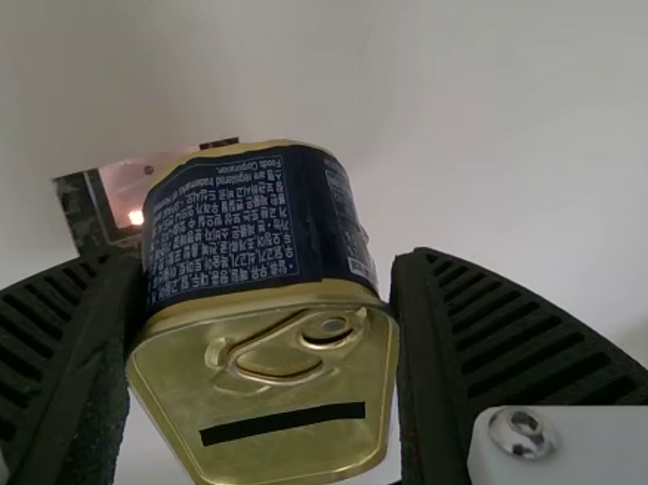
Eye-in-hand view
(1) Depth of the point at (36, 401) from the viewer?
Solution: 8.1 centimeters
(2) what's the real distance the point at (295, 18) to the tin seen at (293, 445)
Solution: 14.7 centimeters
(3) How long would a straight line from the point at (36, 401) to the point at (539, 24) be?
Solution: 23.8 centimeters
(4) Do you think the tin seen at (293, 445) or the point at (132, 132) is closer to the camera?
Solution: the tin seen at (293, 445)
